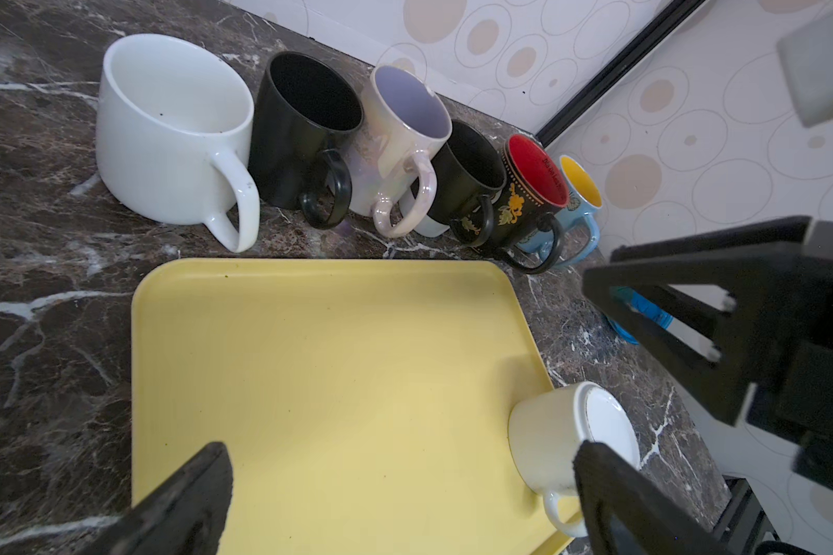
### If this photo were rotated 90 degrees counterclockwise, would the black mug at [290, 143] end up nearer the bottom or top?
bottom

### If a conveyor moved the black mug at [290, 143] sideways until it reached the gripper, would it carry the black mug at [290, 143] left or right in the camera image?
right

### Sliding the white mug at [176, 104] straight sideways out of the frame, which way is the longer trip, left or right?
right

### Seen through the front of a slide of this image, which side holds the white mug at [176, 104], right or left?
left

